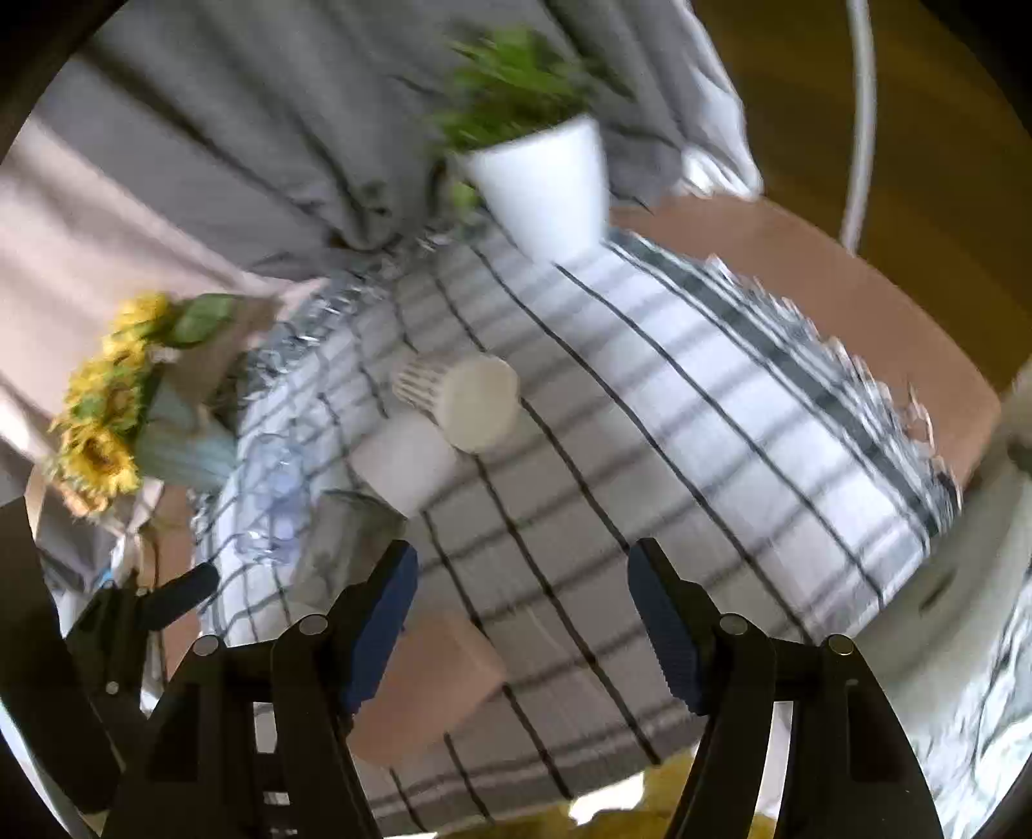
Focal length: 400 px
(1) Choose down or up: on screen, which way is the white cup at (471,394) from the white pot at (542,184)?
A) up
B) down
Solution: B
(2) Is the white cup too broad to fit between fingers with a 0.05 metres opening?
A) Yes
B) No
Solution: A
